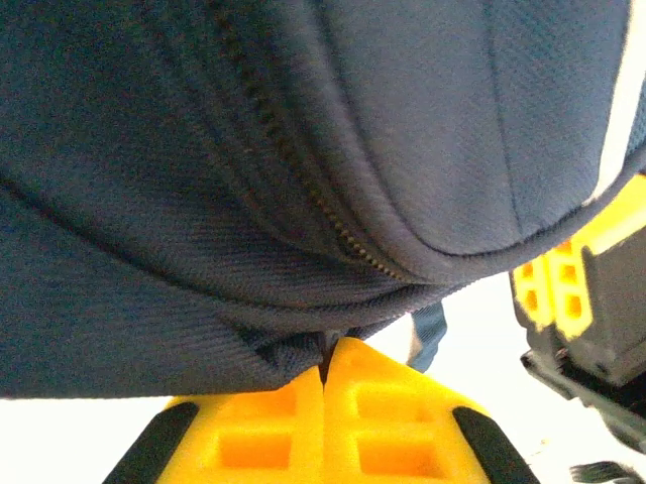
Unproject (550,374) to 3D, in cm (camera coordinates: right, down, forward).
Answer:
(9.8, 5.7, 16.6)

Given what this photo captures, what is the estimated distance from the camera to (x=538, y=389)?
42.7 centimetres

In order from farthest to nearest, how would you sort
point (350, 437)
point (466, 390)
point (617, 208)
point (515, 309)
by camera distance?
point (466, 390)
point (515, 309)
point (617, 208)
point (350, 437)

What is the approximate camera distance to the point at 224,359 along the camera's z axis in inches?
2.34

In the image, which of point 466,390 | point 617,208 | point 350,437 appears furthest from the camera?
point 466,390

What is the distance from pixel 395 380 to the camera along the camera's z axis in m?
0.07

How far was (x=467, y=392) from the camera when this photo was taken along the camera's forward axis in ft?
1.06

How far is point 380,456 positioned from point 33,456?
144mm

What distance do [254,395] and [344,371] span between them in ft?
0.06

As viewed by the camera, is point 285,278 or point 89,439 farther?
point 89,439

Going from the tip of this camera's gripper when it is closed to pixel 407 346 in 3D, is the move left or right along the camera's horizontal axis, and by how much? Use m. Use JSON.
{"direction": "right", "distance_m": 0.050}

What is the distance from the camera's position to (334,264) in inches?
2.58

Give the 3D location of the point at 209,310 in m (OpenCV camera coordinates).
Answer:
(-0.017, 0.010, 0.058)

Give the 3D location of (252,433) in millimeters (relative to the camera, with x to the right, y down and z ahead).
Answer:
(-10, 29, 59)

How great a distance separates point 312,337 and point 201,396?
0.073 ft

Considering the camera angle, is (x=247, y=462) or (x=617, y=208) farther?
(x=617, y=208)

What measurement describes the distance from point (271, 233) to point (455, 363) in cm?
25.9

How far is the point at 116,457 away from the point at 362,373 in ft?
0.46

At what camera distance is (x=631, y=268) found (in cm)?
12.1

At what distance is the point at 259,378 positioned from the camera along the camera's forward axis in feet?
0.21

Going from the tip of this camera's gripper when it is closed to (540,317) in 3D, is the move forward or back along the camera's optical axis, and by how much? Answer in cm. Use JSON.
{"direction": "forward", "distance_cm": 6.5}

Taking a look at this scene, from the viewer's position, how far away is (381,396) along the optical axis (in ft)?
0.24

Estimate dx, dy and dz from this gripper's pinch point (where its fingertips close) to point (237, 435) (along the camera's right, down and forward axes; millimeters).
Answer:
(-14, 0, -36)

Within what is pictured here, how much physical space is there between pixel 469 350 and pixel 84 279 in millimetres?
280

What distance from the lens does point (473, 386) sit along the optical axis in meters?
0.32

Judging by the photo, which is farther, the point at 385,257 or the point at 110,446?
the point at 110,446

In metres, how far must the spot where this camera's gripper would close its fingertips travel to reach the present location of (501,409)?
0.38
